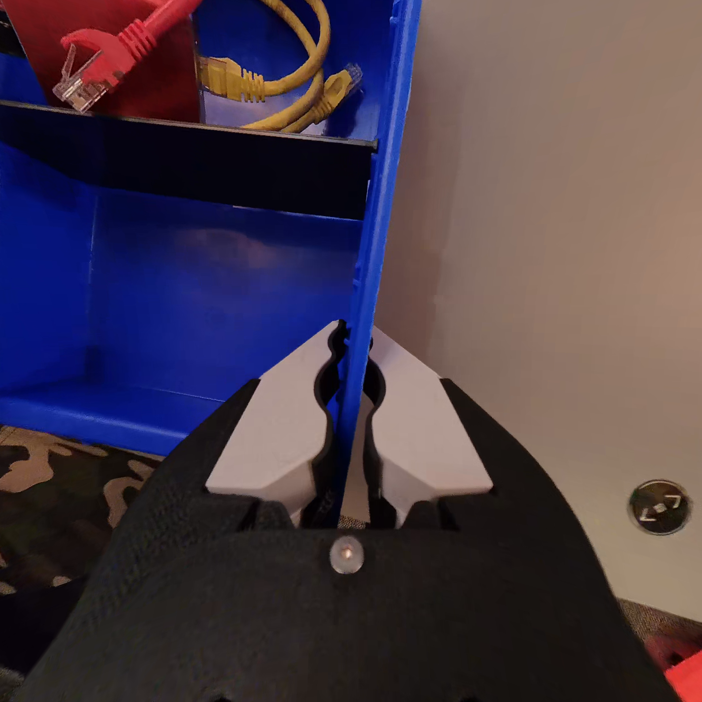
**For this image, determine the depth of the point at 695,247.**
16.9 centimeters from the camera.

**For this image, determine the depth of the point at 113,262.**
19.6 centimeters from the camera.

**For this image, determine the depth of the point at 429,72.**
17.7 centimeters from the camera.

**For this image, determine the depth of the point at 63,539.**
26.2 centimeters from the camera.

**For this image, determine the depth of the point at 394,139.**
9.0 centimeters from the camera.

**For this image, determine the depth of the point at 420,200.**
18.3 centimeters from the camera.

